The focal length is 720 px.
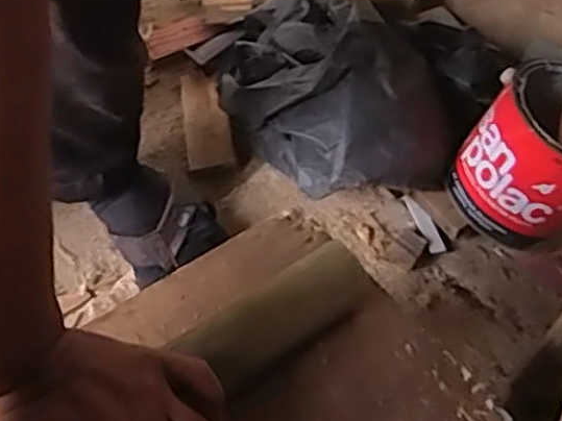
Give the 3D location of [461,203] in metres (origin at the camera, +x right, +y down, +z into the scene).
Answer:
(0.207, -0.009, 0.827)

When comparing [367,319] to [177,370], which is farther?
[367,319]

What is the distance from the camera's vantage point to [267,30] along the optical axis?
3.206 feet

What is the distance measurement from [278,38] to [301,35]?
0.046 m

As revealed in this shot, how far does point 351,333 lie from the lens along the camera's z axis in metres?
0.516

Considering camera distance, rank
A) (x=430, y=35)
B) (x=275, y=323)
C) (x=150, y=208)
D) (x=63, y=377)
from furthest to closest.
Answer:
1. (x=430, y=35)
2. (x=150, y=208)
3. (x=275, y=323)
4. (x=63, y=377)

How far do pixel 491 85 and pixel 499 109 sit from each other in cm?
10.4

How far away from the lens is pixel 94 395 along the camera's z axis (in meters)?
0.392

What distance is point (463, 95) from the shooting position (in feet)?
2.765

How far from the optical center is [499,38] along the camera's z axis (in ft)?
3.412

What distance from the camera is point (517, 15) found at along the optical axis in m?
1.029

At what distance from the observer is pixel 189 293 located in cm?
52.5

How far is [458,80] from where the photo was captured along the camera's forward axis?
33.14 inches

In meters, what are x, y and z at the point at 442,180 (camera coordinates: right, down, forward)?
(0.187, -0.036, 0.830)

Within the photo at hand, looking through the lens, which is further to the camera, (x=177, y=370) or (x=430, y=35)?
(x=430, y=35)

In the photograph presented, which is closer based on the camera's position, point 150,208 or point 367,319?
point 367,319

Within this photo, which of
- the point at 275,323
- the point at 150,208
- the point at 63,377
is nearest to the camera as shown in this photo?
the point at 63,377

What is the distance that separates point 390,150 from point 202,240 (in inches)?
8.76

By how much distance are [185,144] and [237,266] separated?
17.31 inches

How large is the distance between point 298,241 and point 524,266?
376 millimetres

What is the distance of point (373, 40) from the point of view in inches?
30.78

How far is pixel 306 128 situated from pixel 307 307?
328 millimetres

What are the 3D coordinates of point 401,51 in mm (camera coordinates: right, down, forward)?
(141, -186, 822)
